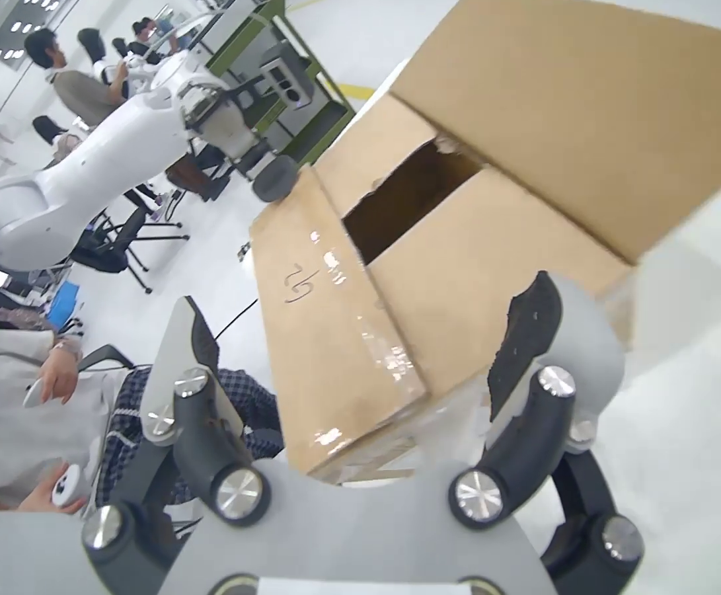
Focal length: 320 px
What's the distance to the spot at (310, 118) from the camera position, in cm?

191.8

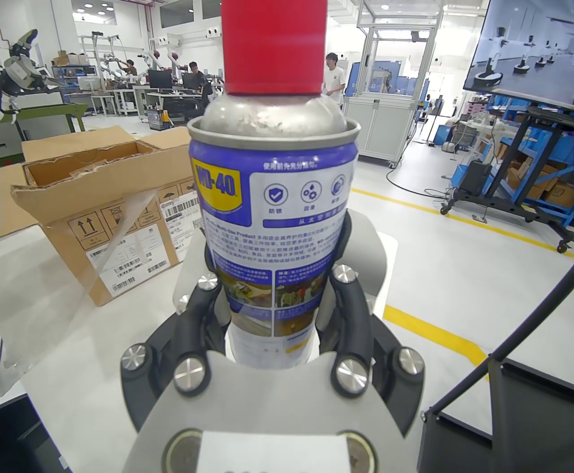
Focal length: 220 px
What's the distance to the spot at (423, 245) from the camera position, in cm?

153.7

